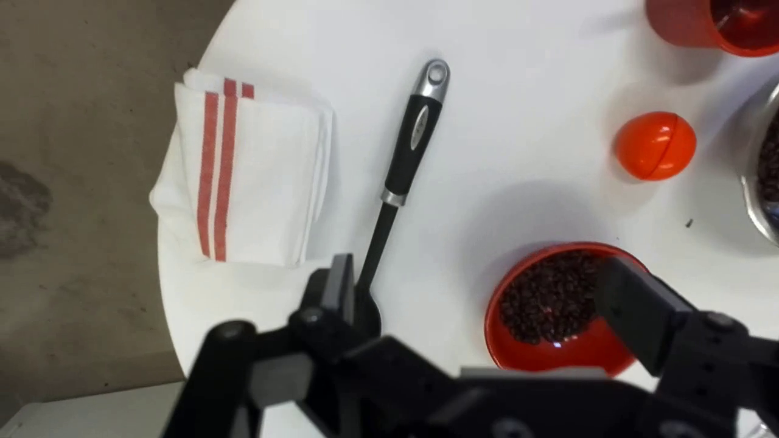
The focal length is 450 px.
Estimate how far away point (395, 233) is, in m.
0.445
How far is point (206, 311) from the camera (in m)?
0.472
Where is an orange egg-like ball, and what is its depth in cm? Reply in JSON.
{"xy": [655, 146], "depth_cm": 36.4}
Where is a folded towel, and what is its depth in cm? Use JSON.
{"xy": [267, 177], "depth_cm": 36.6}
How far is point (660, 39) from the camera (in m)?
0.381
